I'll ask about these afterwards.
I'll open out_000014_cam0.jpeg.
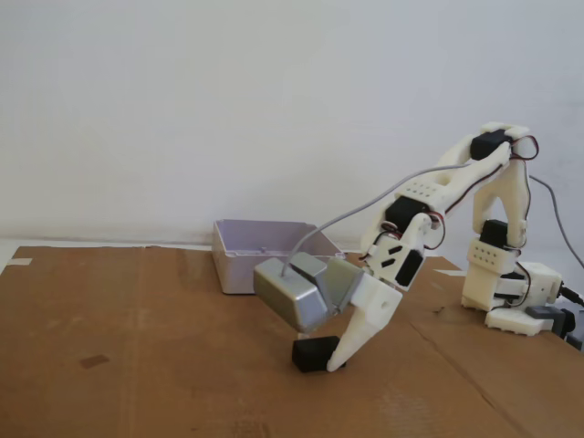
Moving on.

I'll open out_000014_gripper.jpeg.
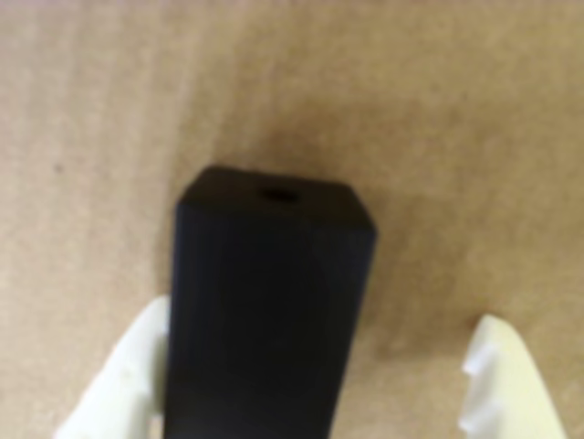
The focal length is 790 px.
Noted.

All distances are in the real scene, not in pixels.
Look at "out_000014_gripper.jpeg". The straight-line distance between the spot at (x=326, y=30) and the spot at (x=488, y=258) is 1.3 in.
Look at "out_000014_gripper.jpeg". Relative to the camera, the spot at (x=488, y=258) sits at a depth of 3.8 in.
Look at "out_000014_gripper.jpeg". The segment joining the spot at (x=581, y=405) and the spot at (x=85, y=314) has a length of 2.7 in.
